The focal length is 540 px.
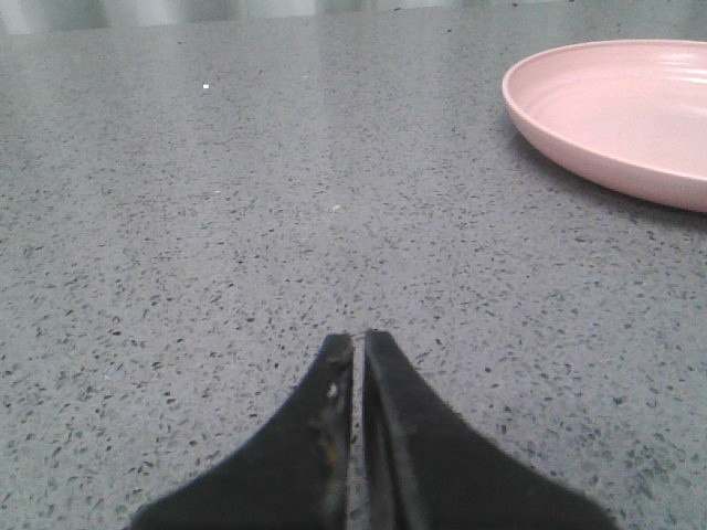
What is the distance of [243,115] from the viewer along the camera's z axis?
1.192 feet

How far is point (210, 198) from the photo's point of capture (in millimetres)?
272

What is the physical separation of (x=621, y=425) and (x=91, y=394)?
0.159 m

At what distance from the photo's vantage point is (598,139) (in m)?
0.304

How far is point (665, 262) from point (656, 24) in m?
0.398

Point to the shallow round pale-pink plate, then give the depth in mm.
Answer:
[618, 116], 328 mm

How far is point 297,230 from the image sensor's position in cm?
24.5

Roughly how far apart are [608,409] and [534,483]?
11.6 centimetres

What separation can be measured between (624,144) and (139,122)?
0.295 metres

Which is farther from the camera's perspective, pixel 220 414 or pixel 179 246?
pixel 179 246

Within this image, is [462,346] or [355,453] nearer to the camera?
[355,453]

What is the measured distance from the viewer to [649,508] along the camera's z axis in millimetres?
136

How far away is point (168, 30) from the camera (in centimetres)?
56.5

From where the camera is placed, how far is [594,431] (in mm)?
154

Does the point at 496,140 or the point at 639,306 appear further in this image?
the point at 496,140

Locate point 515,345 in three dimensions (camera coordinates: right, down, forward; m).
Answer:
(0.054, 0.034, 0.182)

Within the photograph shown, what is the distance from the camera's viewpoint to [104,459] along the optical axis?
15.3cm

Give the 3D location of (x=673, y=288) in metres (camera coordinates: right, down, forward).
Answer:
(0.118, 0.017, 0.203)
